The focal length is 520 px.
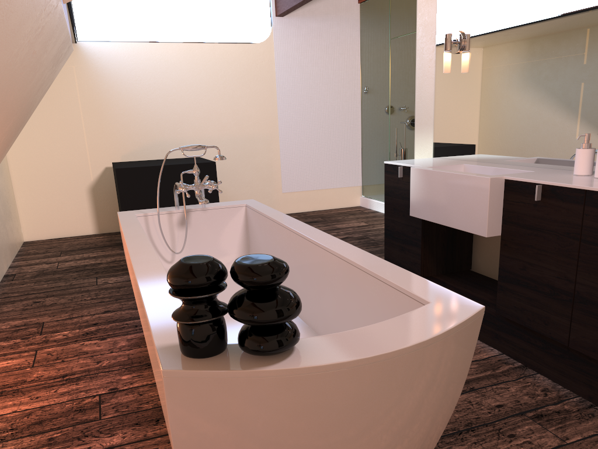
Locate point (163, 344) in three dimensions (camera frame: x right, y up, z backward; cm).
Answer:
(-30, -22, -116)

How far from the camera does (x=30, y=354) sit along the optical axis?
268cm

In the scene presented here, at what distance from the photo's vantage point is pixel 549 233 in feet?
6.80

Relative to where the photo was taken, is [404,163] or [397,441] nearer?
[397,441]

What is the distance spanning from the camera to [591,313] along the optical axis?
1.95 meters

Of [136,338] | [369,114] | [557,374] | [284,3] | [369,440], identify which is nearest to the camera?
[369,440]

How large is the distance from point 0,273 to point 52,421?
2409 mm

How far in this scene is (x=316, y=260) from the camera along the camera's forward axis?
2066mm

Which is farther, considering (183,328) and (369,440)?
(369,440)

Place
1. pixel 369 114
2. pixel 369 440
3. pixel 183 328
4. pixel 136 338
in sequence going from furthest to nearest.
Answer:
pixel 369 114 → pixel 136 338 → pixel 369 440 → pixel 183 328

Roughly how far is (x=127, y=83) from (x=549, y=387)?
480 centimetres

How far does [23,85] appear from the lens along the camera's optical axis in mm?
2102

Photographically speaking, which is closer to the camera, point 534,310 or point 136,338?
point 534,310

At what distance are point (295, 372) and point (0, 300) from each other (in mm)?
3209

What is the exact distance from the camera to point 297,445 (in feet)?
3.76

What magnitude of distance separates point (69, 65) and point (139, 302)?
14.2 feet

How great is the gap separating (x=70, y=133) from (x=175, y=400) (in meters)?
4.86

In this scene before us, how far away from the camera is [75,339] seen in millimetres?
2843

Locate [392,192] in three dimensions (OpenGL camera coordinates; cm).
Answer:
(57, 32, -316)

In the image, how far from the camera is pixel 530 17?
248 centimetres

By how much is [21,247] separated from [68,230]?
19.6 inches

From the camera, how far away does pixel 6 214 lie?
4.60m

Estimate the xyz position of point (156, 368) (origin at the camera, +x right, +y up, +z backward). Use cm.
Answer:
(-34, -30, -125)
